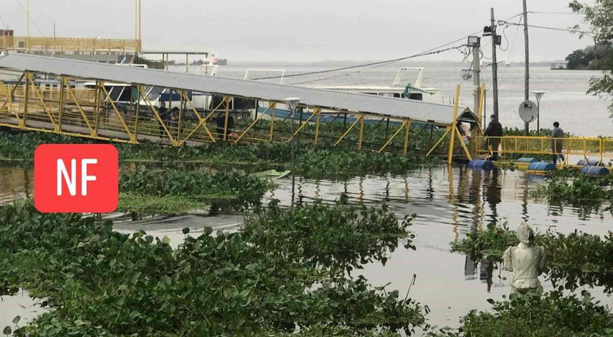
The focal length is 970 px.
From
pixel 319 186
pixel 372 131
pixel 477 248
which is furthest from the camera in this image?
pixel 372 131

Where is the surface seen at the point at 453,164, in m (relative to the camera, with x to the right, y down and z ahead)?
(5.80, -0.14, 38.44)

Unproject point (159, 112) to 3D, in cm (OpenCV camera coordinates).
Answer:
(-779, -297, 5178)

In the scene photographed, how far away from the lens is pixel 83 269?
1648cm

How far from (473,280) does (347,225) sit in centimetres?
421

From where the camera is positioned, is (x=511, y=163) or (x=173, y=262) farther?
(x=511, y=163)

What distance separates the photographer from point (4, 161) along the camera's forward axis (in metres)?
37.4

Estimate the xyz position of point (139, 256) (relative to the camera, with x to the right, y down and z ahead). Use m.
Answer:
(-2.93, 1.54, 17.11)

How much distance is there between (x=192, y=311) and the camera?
1439cm

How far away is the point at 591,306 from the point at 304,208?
9.50 meters

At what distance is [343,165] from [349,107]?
466 centimetres

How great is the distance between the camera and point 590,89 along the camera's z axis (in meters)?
45.8

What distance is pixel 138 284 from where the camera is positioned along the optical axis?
51.7 ft

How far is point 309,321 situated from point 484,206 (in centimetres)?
1349

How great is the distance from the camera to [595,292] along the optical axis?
1702cm

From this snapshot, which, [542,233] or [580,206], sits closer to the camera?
[542,233]

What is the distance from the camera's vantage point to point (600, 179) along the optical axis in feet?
103

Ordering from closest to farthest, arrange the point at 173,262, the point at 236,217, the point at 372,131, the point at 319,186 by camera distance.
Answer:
the point at 173,262, the point at 236,217, the point at 319,186, the point at 372,131

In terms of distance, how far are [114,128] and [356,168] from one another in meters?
12.4

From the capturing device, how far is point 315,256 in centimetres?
1975

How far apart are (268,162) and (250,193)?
9.50 meters

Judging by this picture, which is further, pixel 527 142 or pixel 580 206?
pixel 527 142

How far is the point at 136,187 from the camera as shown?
92.0 ft
